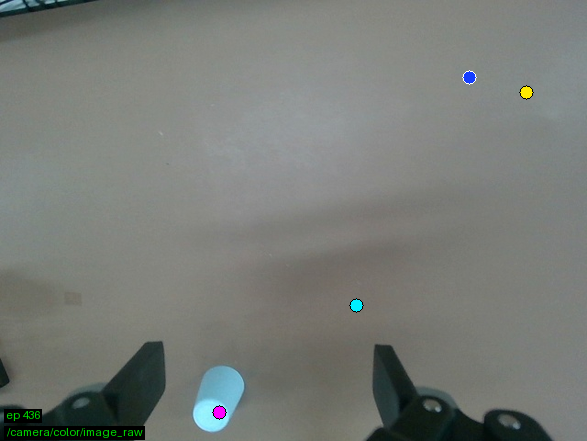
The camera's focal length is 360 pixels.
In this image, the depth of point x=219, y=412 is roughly 542 mm.
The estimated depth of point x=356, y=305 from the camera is 600 mm.
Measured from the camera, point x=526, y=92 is 543 mm away.
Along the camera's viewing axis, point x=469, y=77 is 542 mm out.
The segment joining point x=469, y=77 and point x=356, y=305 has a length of 403 mm.
